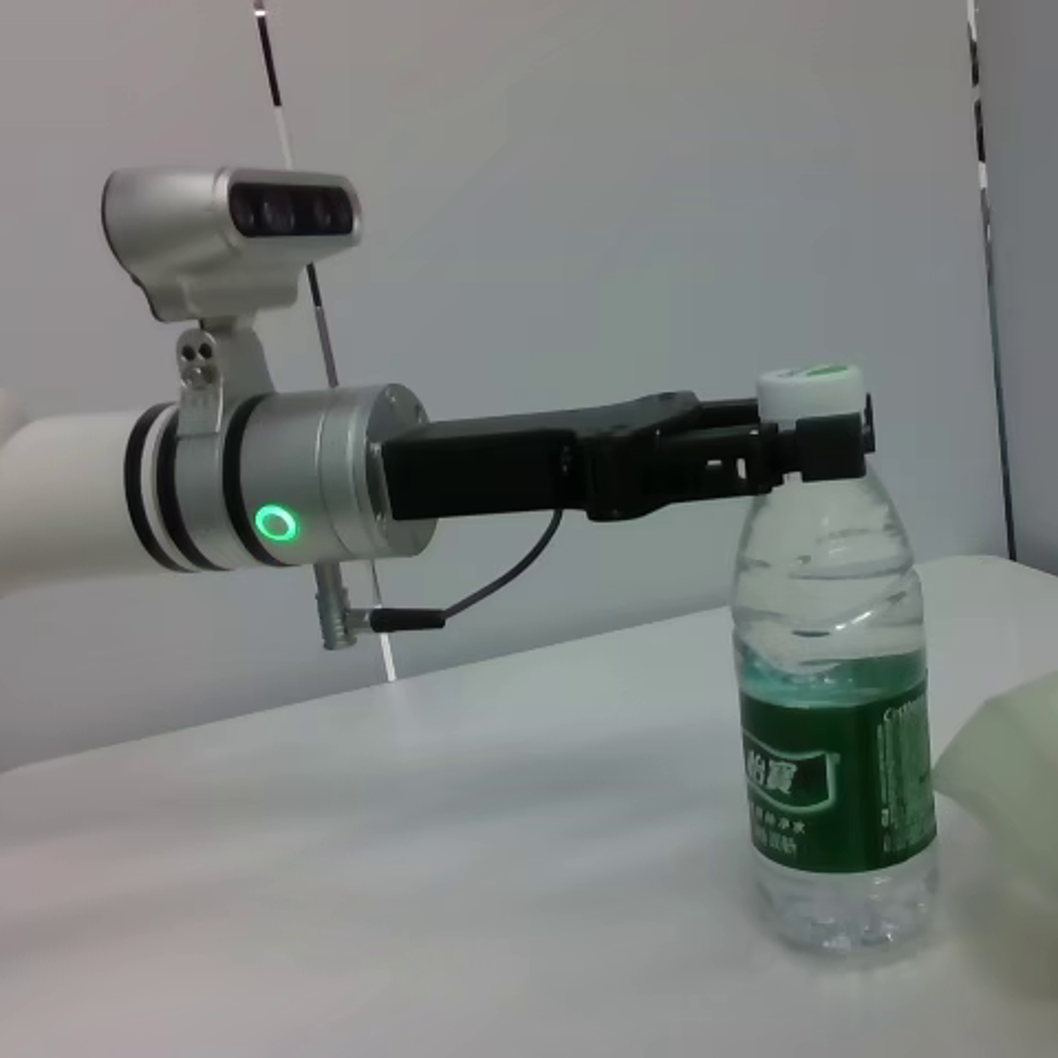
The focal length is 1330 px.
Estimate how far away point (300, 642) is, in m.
0.762
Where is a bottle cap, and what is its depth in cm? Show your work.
Pixel: (794, 395)
Edge pixels: (759, 400), (864, 387)
Apparent span = sqrt((864 - 759)**2 + (400 - 387)**2) = 106 px
Real span ~ 3.2 cm
Depth = focal length * real span / apparent span = 1330 * 3.2 / 106 = 40.2 cm
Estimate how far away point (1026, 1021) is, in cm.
37.6
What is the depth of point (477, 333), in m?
0.752
